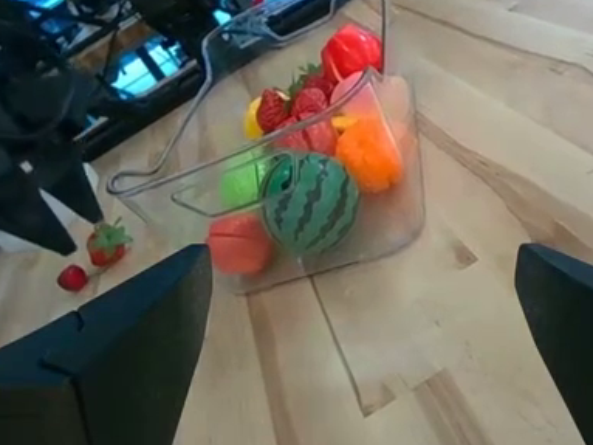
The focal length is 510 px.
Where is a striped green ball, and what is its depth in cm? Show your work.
Position in the image: (310, 194)
Edges: (310, 154), (310, 253)
Span in the image = 253 − 154 = 99 px
Actual span ≈ 5.8 cm
Distance = focal length × actual span / span in the image = 510 × 5.8 / 99 = 29.9 cm
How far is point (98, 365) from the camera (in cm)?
6.1
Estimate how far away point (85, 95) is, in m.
0.41
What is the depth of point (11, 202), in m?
0.36
